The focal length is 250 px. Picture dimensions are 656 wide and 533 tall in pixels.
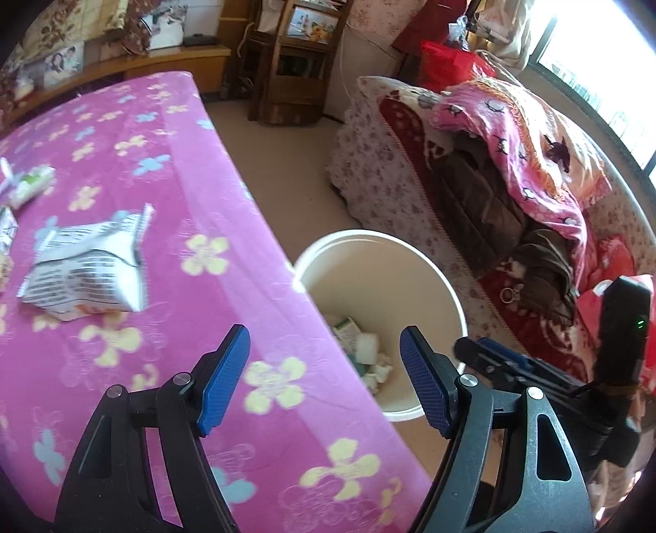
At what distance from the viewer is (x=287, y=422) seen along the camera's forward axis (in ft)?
0.43

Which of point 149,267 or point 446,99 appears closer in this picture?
point 149,267

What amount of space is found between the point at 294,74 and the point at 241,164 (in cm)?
74.7

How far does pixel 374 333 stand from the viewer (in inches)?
20.56

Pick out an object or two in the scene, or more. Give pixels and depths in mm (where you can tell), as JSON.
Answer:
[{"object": "cream round bin", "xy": [446, 294], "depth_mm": 360}, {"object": "wooden shelf", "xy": [294, 62], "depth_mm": 1088}, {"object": "pink flowered table", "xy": [122, 172], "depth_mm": 193}, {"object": "sofa", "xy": [405, 174], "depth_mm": 629}, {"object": "white foam block", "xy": [366, 347], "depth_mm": 502}, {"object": "crumpled white wrapper", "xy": [88, 271]}]

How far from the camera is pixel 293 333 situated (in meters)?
0.17

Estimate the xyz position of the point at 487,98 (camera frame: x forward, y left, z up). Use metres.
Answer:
(0.404, -0.387, 0.403)

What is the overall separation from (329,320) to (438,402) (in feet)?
1.53

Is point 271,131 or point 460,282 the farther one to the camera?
point 271,131

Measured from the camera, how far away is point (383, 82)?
0.60m

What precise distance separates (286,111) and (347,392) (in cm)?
136.6

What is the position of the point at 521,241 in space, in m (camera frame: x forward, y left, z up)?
(0.436, -0.439, 0.059)

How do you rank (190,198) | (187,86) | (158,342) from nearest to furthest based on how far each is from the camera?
(158,342) → (190,198) → (187,86)

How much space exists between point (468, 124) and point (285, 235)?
61.4 centimetres

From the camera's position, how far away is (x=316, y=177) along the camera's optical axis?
1021mm

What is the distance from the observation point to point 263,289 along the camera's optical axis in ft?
0.58

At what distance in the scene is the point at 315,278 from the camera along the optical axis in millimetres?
391

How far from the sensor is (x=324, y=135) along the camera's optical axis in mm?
1281
